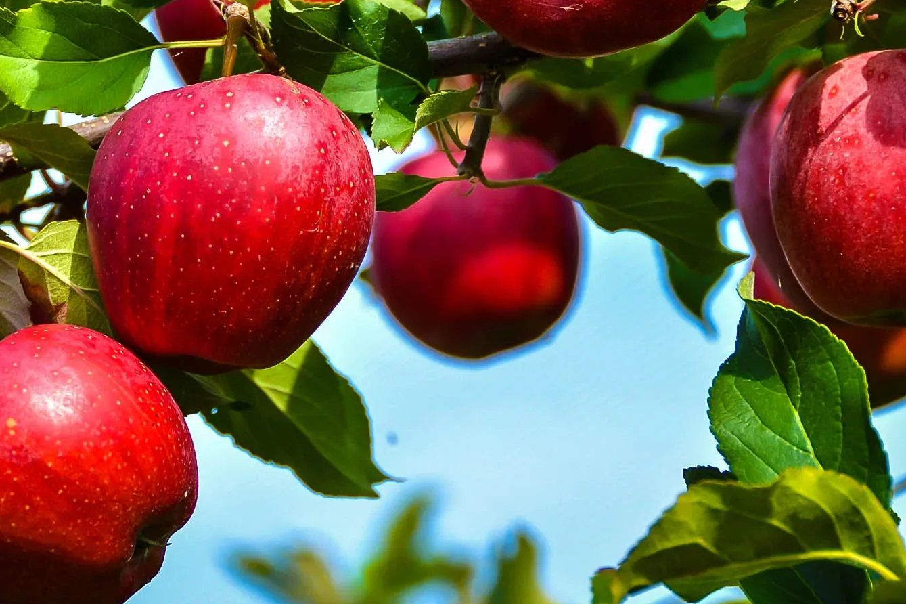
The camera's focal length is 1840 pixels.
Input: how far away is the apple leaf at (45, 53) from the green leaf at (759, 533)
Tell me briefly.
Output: 218 mm
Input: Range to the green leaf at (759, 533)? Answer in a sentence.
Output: It's 433 mm away.
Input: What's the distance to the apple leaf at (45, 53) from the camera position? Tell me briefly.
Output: Estimated at 484 mm.
